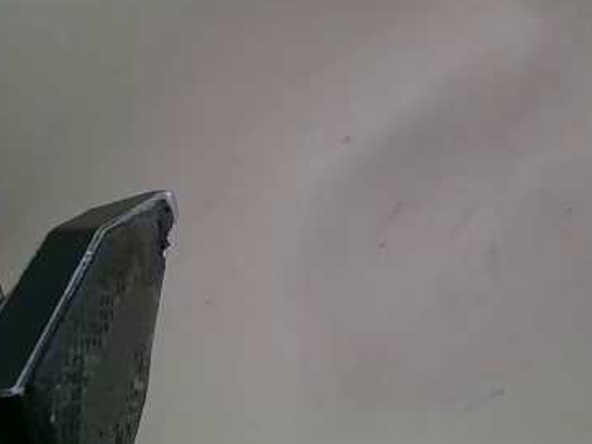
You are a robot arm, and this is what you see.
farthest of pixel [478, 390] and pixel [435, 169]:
Pixel [435, 169]
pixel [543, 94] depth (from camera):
0.159 m
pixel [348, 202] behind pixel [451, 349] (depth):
0.026 m
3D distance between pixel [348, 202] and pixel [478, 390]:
0.059 m
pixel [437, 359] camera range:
0.147 m
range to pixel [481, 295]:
0.148 m
